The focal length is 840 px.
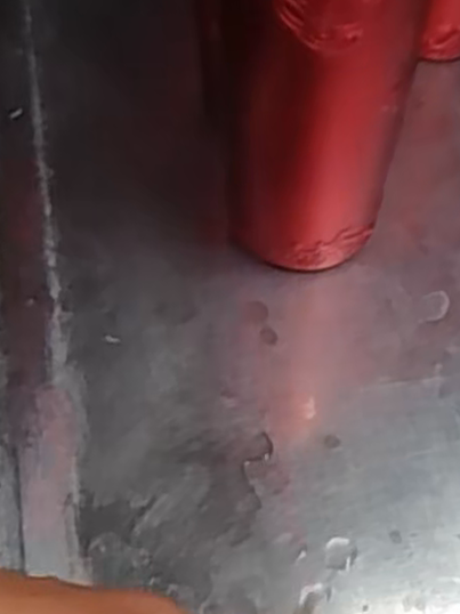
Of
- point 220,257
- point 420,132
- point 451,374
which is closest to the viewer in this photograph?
point 451,374

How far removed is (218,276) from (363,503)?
13.2 centimetres

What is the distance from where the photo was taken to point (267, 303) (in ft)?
1.321

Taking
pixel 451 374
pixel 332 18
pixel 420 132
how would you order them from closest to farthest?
1. pixel 332 18
2. pixel 451 374
3. pixel 420 132

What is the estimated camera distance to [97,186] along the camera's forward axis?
45.4cm

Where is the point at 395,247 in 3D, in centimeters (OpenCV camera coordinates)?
(8.4, -3.0, 41.9)

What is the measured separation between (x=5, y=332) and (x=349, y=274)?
164 millimetres

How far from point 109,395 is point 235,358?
58 mm

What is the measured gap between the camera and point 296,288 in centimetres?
40.9

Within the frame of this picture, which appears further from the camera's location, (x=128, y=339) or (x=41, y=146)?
(x=41, y=146)

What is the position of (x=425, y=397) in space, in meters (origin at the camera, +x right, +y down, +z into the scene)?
(0.088, 0.041, 0.374)

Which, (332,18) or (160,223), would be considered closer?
(332,18)

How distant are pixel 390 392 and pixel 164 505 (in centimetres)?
11.0

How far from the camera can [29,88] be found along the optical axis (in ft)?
1.623

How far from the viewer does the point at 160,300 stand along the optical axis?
403 mm

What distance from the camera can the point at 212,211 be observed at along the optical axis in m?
0.433

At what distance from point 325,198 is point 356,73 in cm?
6.8

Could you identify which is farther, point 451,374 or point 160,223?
point 160,223

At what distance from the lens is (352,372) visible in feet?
1.247

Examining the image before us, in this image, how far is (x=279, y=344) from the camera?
38.9cm

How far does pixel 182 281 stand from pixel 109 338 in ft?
0.151

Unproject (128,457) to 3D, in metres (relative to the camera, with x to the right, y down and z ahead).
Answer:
(-0.041, 0.062, 0.358)

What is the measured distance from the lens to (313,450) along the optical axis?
359 millimetres
